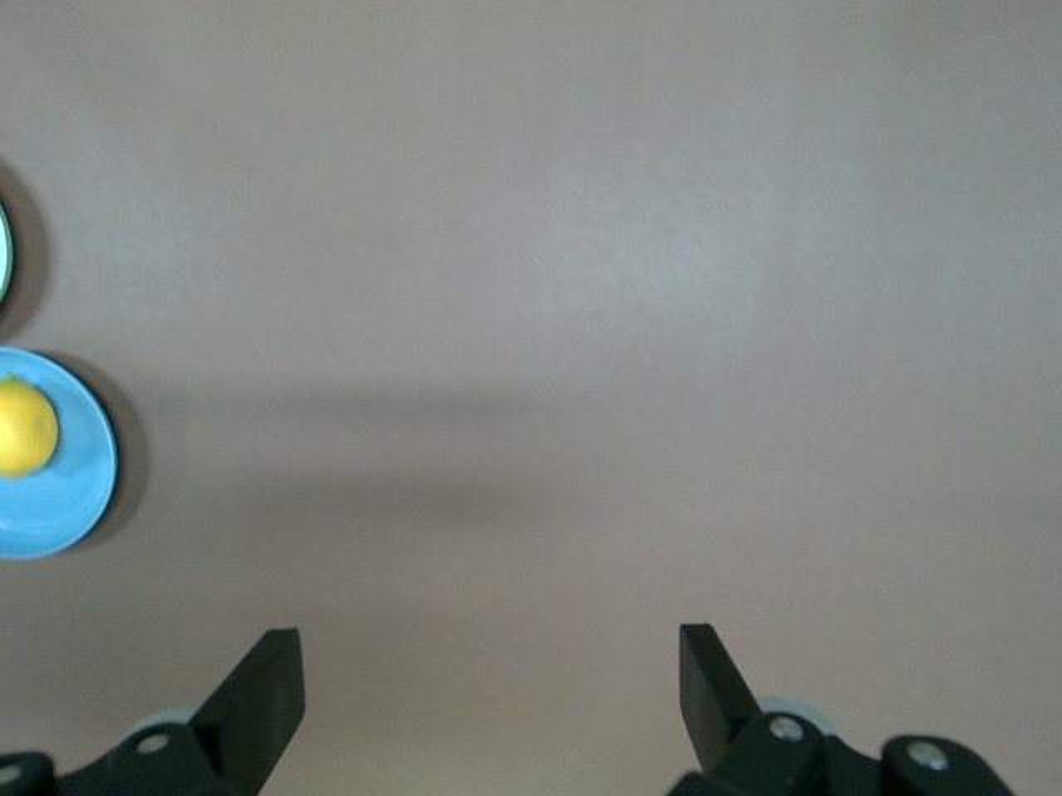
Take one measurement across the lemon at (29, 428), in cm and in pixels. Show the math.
Physical size ≈ 7.8 cm
Opposite edges: (29, 385), (29, 473)
Apparent size = 473 − 385 = 88 px
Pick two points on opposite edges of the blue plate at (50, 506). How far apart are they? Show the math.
Physical size ≈ 17.4 cm
Opposite edges: (58, 365), (58, 549)
Apparent size = 549 − 365 = 184 px
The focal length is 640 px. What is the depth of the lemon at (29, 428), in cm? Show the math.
Distance = focal length × physical size / apparent size = 640 × 7.8 / 88 = 56.7 cm
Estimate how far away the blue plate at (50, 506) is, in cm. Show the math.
Distance = focal length × physical size / apparent size = 640 × 17.4 / 184 = 60.5 cm
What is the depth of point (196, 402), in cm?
60.1
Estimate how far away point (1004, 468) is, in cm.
58.2
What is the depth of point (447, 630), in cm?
62.2
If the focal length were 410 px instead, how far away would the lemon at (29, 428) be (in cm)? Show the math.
Distance = focal length × physical size / apparent size = 410 × 7.8 / 88 = 36.3 cm
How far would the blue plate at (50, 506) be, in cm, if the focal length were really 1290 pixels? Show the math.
Distance = focal length × physical size / apparent size = 1290 × 17.4 / 184 = 122.0 cm
